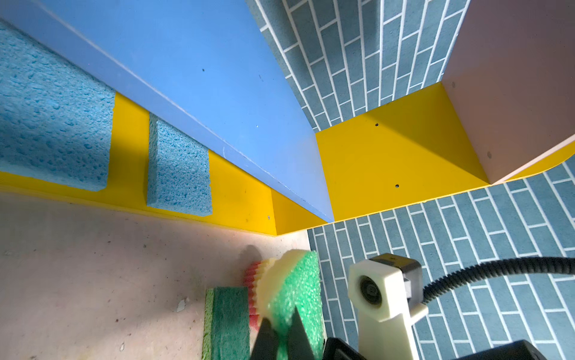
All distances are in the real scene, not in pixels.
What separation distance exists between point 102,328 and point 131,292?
0.030 m

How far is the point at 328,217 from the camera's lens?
0.378 m

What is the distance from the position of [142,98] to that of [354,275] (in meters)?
0.150

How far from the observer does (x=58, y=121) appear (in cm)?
14.7

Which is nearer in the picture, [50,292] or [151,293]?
[50,292]

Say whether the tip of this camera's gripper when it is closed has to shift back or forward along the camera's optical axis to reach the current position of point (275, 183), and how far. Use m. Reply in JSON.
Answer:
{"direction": "forward", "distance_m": 0.096}

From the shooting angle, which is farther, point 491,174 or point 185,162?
point 491,174

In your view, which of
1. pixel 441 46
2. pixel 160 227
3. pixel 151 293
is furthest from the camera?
pixel 441 46

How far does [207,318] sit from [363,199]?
327 mm

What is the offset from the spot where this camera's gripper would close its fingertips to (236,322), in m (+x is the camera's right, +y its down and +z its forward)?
(-0.057, 0.103, 0.173)

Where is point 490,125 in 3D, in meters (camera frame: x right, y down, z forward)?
(0.305, -0.096, 0.292)

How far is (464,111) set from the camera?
34.3 cm

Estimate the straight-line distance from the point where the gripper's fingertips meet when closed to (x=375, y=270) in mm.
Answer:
68

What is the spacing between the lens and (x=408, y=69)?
552 mm

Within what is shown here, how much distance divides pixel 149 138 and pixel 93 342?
179 mm

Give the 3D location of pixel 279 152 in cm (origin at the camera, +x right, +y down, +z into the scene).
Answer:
(-0.1, -4.2, 20.7)

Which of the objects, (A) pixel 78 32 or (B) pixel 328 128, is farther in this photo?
(B) pixel 328 128

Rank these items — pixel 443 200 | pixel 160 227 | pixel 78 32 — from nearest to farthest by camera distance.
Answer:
pixel 78 32
pixel 160 227
pixel 443 200

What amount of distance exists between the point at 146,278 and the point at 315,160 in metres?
0.312

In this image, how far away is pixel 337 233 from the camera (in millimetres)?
758

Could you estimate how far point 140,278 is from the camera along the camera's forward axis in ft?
0.636

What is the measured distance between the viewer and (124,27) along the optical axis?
0.078m

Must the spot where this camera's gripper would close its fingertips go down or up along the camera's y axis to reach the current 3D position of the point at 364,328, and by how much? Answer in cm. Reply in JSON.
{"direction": "down", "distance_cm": 3.4}

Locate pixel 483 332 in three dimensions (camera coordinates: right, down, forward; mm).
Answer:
(548, 337, 538)

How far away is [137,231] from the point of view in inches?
7.93

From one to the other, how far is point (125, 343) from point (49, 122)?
0.170 metres

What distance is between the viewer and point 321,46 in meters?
0.449
